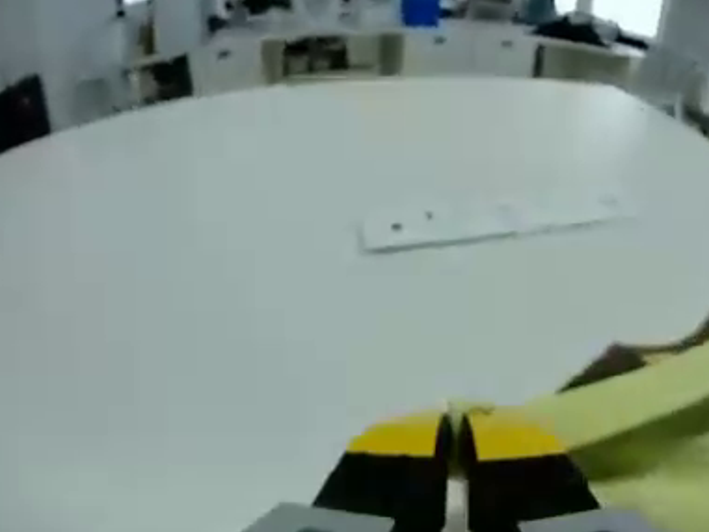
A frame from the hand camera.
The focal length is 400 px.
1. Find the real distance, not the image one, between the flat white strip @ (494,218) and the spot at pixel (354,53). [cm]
447.4 centimeters
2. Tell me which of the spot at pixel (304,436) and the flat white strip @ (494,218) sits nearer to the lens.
The spot at pixel (304,436)
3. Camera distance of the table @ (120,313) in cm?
26.6 centimeters
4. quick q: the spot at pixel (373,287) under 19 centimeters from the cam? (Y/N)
N
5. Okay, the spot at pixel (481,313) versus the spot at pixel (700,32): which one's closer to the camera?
The spot at pixel (481,313)
